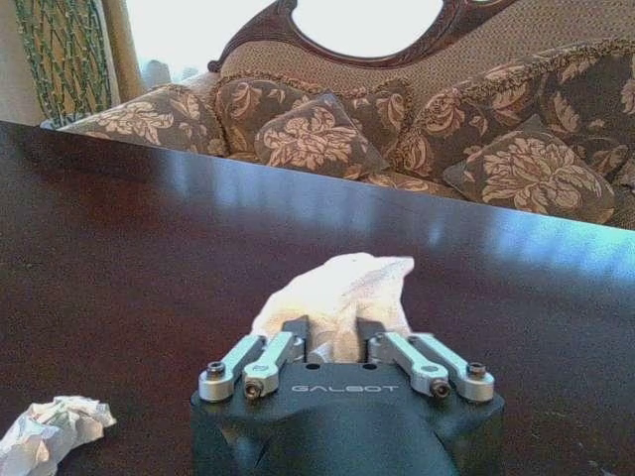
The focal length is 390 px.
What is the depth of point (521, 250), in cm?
31.3
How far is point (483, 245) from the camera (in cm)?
31.7
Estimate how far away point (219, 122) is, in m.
1.402
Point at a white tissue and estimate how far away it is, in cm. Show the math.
Pixel: (52, 428)
Edges: (29, 408), (65, 454)
Size in the image = √((65 − 29)² + (454 − 408)²) = 58 px
Real size ≈ 2.4 cm
Distance from the camera = focal length × real size ÷ size in the image = 390 × 2.4 ÷ 58 = 16.1 cm
